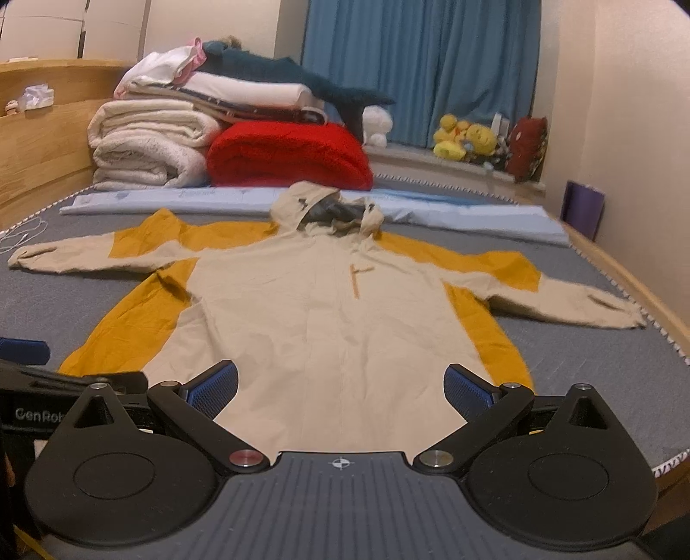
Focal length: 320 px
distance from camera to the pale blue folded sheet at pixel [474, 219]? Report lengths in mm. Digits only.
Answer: 994
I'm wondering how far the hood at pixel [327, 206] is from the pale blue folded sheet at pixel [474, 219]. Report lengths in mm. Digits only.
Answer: 520
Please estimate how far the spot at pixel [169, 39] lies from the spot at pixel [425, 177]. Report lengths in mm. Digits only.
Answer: 1595
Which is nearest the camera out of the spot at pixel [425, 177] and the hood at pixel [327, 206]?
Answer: hood at pixel [327, 206]
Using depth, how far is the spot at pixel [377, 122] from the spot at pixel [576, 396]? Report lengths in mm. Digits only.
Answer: 1612
